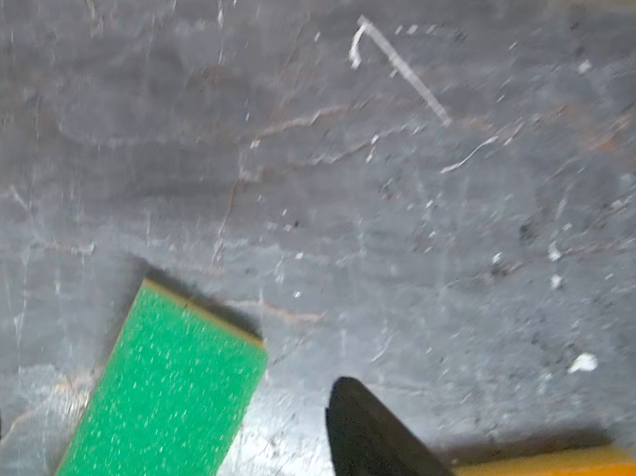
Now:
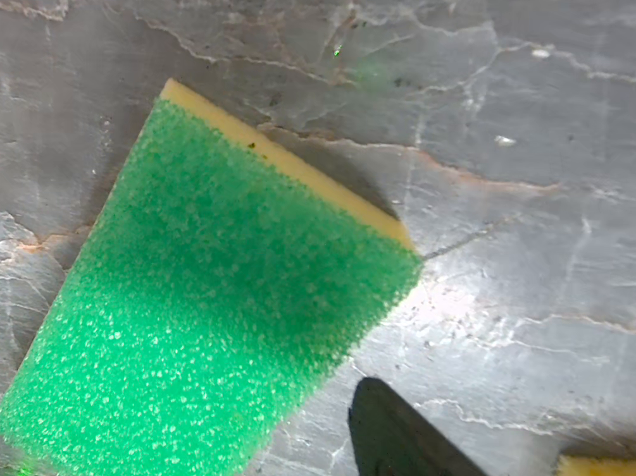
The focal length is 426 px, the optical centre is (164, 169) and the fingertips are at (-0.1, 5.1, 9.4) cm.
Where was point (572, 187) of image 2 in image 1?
[330, 314]
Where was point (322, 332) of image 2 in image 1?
[233, 400]
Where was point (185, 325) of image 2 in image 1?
[162, 410]
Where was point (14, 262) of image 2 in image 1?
[52, 399]
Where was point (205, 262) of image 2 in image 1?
[169, 369]
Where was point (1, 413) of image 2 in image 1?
out of view
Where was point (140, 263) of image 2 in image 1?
[135, 377]
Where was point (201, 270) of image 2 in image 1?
[168, 373]
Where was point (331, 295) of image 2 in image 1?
[233, 377]
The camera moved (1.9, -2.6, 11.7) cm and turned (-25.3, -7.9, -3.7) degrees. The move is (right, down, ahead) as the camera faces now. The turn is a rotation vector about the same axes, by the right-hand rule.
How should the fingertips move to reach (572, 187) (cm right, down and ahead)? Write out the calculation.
Same point in image 1: (330, 314)
Lens distortion: small
With the camera's turn undone = (330, 314) rotated by (25.3, 7.9, 3.7) degrees = (387, 135)
Parallax in x = 387 - 572 = -185 px
Pixels from centre = 387 - 164 = 223 px
Depth = (focal length * move right - pixels from centre * move ahead) / parallax = (426 * 1.9 - 223 * 11.7) / (-185) = (809.4 - 2609.1) / (-185) = -1799.7 / (-185) = 9.7 cm
Right of the camera = (x - centre x) * depth / focal length = (572 - 164) * 9.7 / 426 = 9.3 cm
Down from the camera = (y - centre y) * depth / focal length = (187 - 169) * 9.7 / 426 = 0.4 cm
Offset = (right, down, depth) - fingertips = (9.3, 0.4, 9.7) - (-0.1, 5.1, 9.4) = (9.4, -4.7, 0.3) cm
Between the fingers? no
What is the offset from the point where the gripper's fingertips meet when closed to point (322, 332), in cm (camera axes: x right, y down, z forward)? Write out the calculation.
Same point in image 1: (233, 400)
Lens distortion: small, but non-square pixels can throw off triangulation
Estimated depth ≈ 10.2 cm
Right of the camera ≈ 3.8 cm
Down from the camera ≈ 3.7 cm
Offset = (right, down, depth) - fingertips = (3.8, 3.7, 10.2) - (-0.1, 5.1, 9.4) = (3.9, -1.4, 0.8) cm
Between the fingers? maybe
